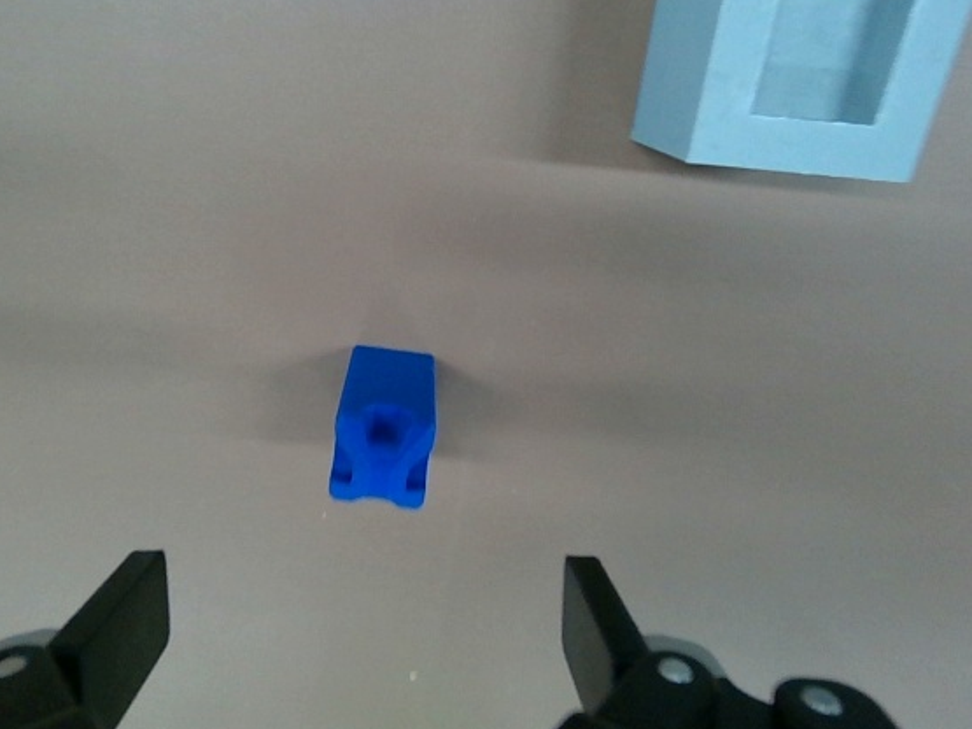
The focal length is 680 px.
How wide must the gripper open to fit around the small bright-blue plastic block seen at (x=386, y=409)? 1.7 inches
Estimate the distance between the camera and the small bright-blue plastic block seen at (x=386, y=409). 12.5 inches
